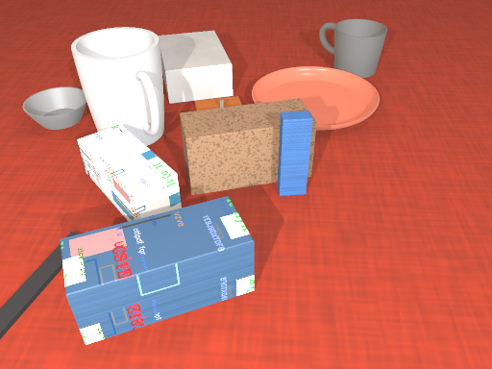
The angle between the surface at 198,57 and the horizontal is 0°.
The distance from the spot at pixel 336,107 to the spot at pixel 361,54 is 0.107 m.
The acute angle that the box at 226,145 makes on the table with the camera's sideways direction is 13°.
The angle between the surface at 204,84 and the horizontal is 90°.
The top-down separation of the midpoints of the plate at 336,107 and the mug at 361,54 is 0.136 m.
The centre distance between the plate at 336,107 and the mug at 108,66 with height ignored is 0.245 m.
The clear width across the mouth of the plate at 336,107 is 0.168 m.
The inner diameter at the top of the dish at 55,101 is 0.076 m.
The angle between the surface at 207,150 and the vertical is 0°.
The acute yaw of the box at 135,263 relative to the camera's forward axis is 69°.
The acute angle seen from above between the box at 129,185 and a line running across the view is 52°.
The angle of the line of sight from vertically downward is 51°.
